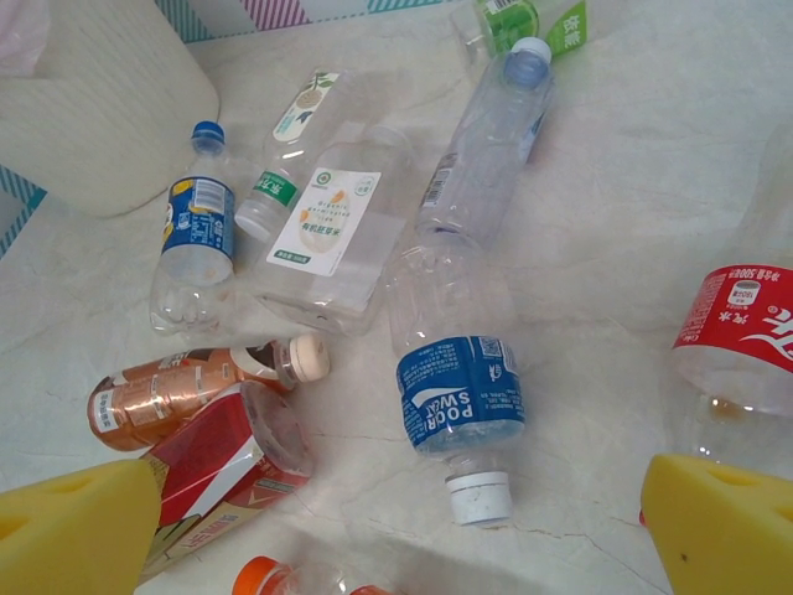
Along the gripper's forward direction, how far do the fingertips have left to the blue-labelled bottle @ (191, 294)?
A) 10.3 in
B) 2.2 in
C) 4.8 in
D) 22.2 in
A
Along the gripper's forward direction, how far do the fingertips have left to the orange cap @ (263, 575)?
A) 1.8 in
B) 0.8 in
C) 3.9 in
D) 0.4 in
C
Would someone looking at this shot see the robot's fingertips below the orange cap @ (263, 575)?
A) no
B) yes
A
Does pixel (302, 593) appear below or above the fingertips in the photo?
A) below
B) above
A
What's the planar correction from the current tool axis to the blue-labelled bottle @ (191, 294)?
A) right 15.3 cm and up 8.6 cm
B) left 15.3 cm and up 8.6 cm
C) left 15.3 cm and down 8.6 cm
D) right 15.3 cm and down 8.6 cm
C
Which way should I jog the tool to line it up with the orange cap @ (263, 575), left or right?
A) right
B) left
B
